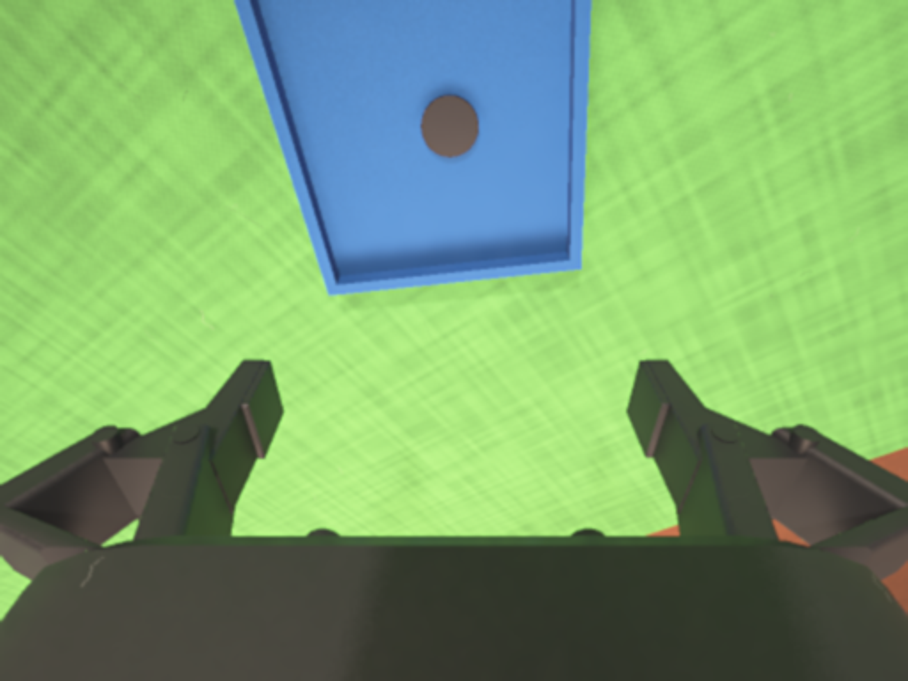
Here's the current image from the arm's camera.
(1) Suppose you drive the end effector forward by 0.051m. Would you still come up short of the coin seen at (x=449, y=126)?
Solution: Yes
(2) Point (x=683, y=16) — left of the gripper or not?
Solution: No
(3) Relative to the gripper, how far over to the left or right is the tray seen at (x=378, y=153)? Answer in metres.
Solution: Left by 0.03m
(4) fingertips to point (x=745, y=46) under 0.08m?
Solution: No
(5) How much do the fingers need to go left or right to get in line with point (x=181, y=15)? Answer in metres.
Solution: Left by 0.08m
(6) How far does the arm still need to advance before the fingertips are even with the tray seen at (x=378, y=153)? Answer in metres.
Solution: 0.08m
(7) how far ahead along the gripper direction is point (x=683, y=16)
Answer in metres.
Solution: 0.09m
